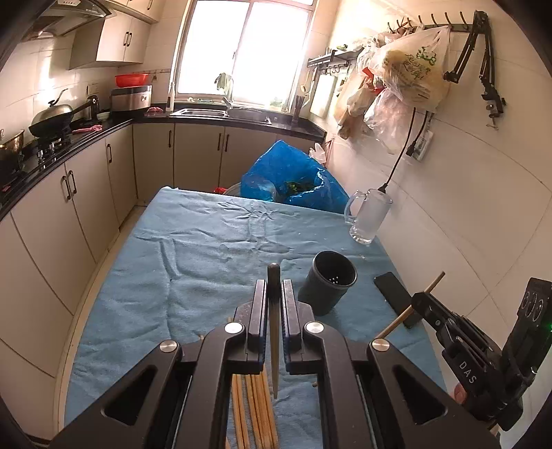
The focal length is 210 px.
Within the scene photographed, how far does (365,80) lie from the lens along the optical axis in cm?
70.6

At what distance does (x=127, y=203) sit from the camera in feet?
4.526

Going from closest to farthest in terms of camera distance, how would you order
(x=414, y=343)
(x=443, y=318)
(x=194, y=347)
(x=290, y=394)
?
(x=194, y=347) → (x=443, y=318) → (x=290, y=394) → (x=414, y=343)

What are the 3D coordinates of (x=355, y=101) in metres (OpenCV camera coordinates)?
(0.386, -0.618, 0.821)

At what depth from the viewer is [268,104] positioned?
5.713ft

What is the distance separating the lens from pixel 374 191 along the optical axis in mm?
569

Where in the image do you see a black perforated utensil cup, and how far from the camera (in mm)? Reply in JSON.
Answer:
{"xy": [328, 286], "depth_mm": 321}

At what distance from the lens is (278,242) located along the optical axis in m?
0.518

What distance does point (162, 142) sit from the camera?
129.9 cm

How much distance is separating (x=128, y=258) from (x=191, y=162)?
4.112 ft

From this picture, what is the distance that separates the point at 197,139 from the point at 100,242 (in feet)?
3.178

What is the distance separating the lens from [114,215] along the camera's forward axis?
119.4 centimetres

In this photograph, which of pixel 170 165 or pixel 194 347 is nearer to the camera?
pixel 194 347

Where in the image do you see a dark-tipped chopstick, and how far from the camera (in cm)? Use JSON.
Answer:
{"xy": [275, 345], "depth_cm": 12.2}

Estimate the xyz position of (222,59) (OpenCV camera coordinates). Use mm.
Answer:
(-484, -1585, 1447)

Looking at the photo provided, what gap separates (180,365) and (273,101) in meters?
2.094

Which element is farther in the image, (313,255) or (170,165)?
(170,165)

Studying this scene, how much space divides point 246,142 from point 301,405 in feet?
4.845

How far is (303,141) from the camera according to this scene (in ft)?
4.674
